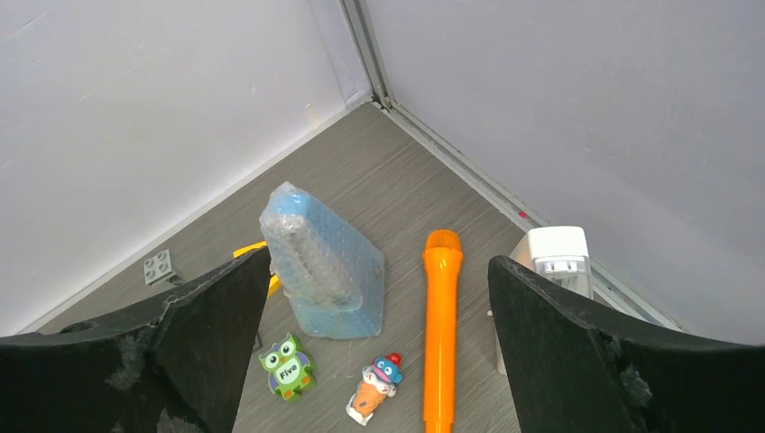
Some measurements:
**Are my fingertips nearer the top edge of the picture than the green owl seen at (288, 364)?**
Yes.

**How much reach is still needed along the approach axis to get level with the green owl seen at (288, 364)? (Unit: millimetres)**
Something like 78 mm.

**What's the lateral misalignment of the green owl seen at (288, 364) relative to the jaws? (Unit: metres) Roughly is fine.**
It's 0.11 m left.

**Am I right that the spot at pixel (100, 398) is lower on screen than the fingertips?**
Yes.

